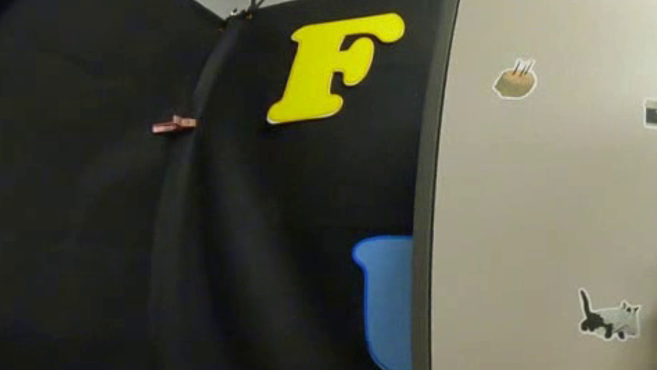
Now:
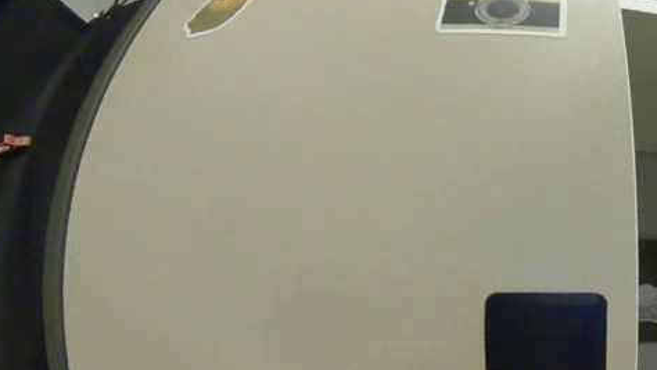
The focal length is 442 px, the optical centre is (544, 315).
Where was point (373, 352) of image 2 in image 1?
[627, 260]
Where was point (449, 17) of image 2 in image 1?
[648, 119]
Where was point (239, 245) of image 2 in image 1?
[566, 214]
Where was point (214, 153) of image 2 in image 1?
[545, 171]
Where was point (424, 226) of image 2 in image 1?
[648, 213]
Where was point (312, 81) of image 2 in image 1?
[592, 145]
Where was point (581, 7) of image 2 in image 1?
out of view
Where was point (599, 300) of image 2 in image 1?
out of view
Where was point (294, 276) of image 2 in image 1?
[594, 229]
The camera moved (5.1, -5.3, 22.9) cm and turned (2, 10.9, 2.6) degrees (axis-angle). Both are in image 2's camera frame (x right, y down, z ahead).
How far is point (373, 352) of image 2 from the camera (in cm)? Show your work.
Match in image 1: (627, 260)
Lens distortion: too large to triangulate
Depth by eye ≈ 13.3 cm
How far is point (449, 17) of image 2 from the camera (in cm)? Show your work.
Match in image 1: (648, 119)
Lens distortion: too large to triangulate
Depth by eye ≈ 13.1 cm
